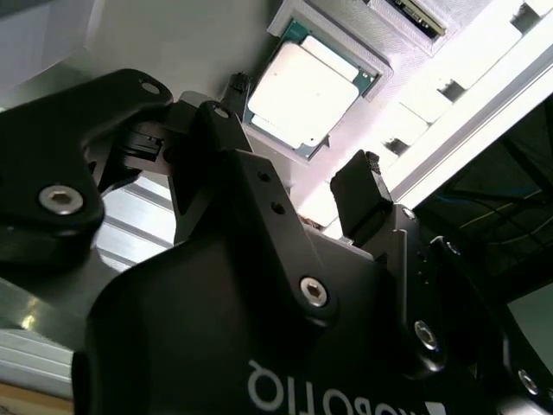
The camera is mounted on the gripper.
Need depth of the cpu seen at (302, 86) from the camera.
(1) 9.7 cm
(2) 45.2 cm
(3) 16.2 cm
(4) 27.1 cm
(3) 16.2 cm
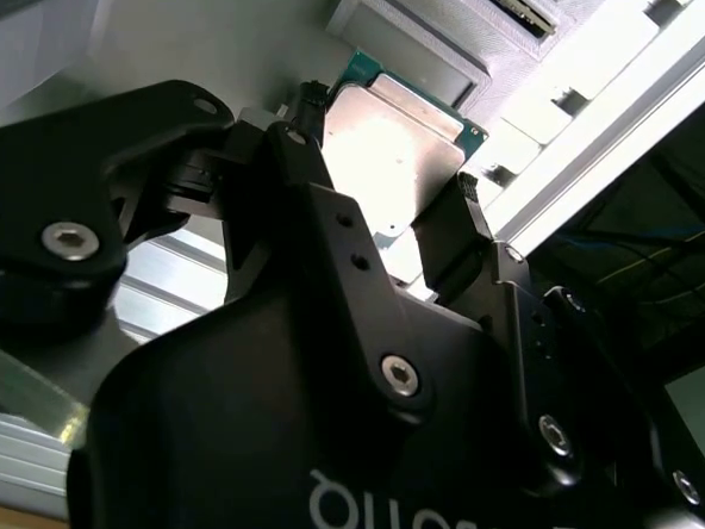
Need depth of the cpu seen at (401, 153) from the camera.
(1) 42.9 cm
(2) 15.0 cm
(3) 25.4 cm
(2) 15.0 cm
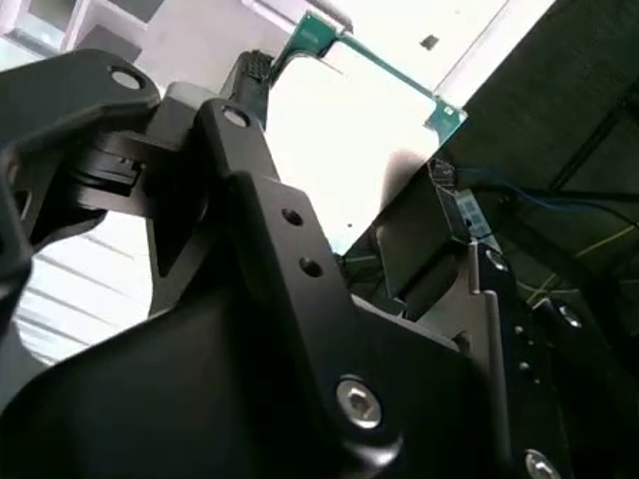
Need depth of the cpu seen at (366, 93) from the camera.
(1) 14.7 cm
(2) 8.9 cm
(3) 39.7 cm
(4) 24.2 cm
(1) 14.7 cm
